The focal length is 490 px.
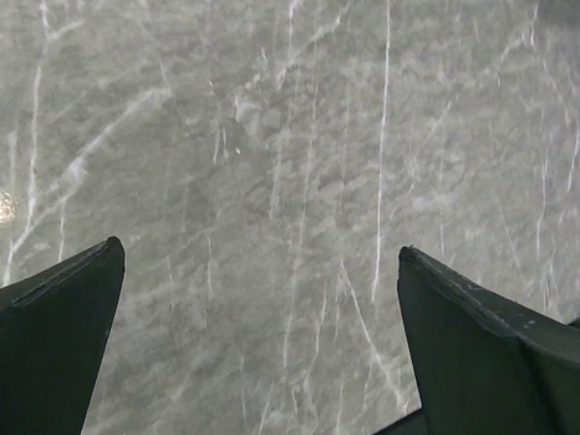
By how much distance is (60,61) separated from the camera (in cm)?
33.0

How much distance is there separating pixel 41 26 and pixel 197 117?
124mm

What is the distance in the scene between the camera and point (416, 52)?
48.6 centimetres

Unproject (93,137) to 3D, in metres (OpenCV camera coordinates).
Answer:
(-0.137, -0.056, 0.335)

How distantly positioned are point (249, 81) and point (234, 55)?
0.079 ft

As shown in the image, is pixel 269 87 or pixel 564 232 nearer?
pixel 269 87

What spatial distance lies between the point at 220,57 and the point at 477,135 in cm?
28.7

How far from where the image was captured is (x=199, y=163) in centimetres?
36.9

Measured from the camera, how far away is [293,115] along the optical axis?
412mm

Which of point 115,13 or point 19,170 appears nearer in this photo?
point 19,170

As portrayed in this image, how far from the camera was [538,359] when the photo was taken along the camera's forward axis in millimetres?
72

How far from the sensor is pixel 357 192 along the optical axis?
43.4cm

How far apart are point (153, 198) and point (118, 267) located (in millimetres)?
215

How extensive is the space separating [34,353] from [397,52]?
451 millimetres

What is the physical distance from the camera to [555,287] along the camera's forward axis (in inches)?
21.44

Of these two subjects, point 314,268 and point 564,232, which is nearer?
point 314,268

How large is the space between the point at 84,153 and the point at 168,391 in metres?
0.18

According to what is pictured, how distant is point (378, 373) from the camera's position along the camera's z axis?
0.42 m

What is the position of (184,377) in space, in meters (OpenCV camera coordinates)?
(-0.075, 0.113, 0.349)

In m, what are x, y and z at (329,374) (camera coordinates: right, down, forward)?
(0.032, 0.127, 0.402)

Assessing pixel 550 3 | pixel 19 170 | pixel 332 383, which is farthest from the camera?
pixel 550 3

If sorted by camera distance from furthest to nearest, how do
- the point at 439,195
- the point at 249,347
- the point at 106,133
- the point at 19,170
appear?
the point at 439,195 → the point at 249,347 → the point at 106,133 → the point at 19,170

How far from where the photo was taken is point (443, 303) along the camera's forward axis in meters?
0.11
